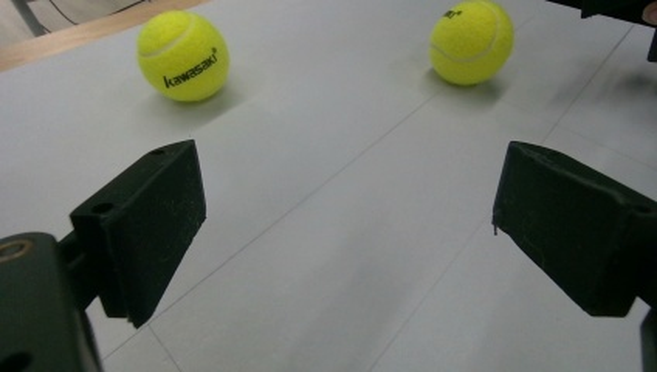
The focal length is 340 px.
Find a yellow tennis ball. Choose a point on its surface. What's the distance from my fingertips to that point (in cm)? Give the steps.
Where the fingertips would meet: pixel (343, 171), depth ≈ 10.8 cm
Yellow tennis ball: pixel (183, 59), depth ≈ 23.4 cm
Ahead = object depth − fingertip depth = 23.4 − 10.8 = 12.6 cm
Right of the fingertips ≈ -10.6 cm
Down from the fingertips ≈ -8.4 cm
Straight-line distance = √(ahead² + right² + down²) = √(12.6² + (-10.6)² + (-8.4)²) = 18.5 cm
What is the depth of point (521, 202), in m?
0.07
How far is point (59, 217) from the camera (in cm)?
20.1
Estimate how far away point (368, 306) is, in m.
0.17
